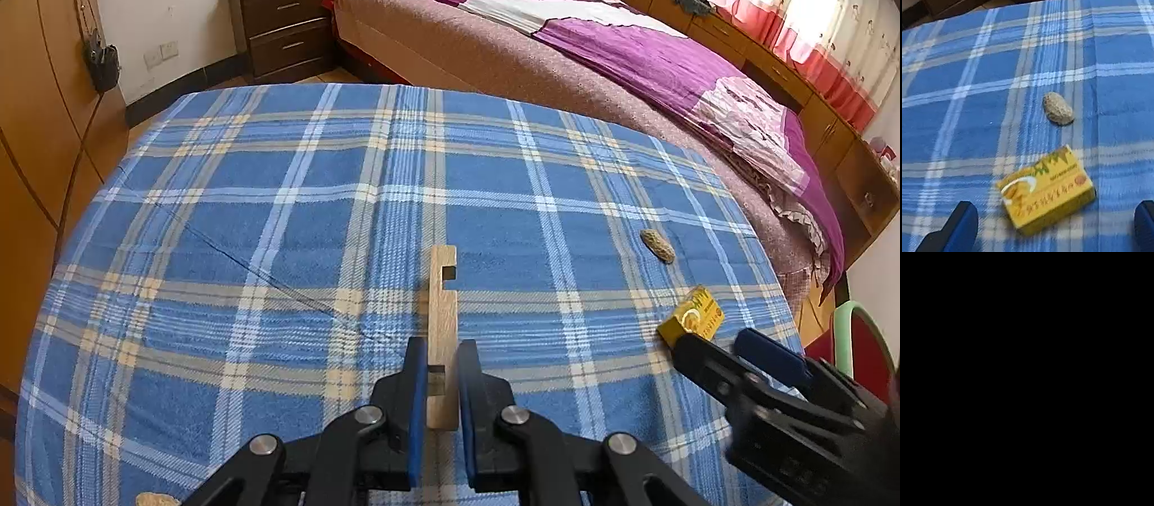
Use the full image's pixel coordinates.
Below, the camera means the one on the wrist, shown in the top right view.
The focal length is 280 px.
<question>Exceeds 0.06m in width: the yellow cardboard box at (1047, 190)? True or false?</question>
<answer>false</answer>
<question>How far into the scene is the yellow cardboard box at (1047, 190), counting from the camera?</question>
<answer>0.125m</answer>
